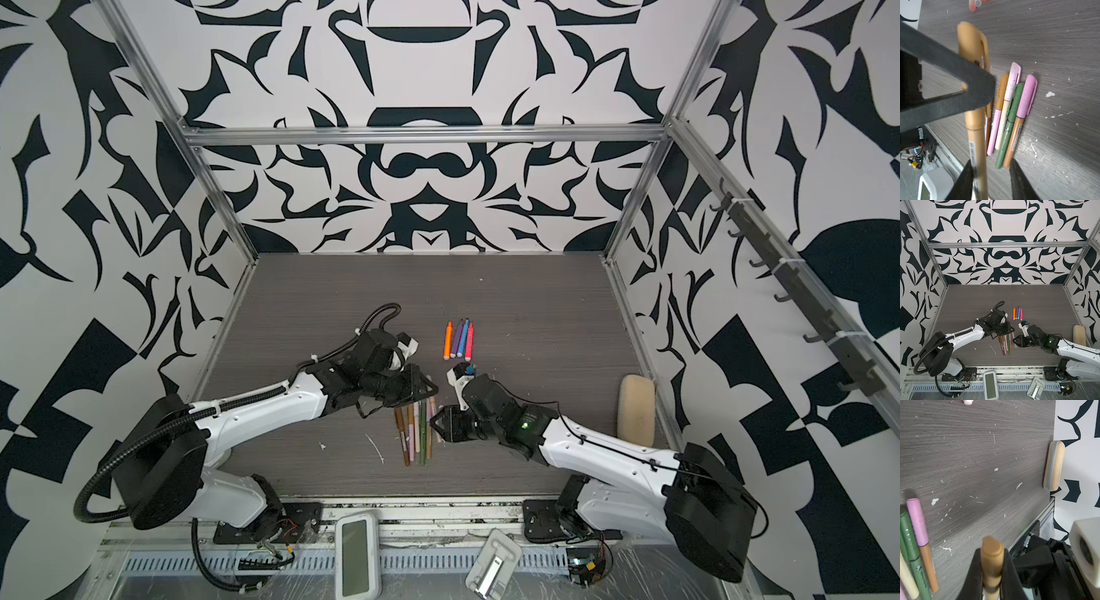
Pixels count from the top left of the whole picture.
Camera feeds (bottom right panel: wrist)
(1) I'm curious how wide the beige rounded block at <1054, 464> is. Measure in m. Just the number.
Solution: 0.057
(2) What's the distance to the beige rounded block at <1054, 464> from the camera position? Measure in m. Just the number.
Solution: 0.452
